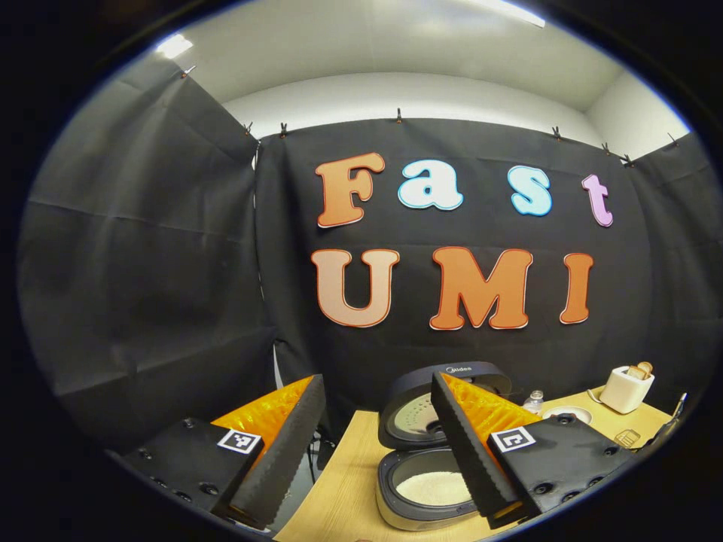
distance from camera to the spot at column 334, row 214 - 883 millimeters
the spot at column 318, row 449 depth (from camera) - 973 millimeters
shallower of the spot at column 509, row 339 and the spot at column 345, row 377 - the spot at column 509, row 339
the spot at column 312, row 98 distance from lens - 929 millimeters
the spot at column 251, row 205 camera range - 952 millimeters
the spot at column 279, row 363 range from camera - 939 millimeters
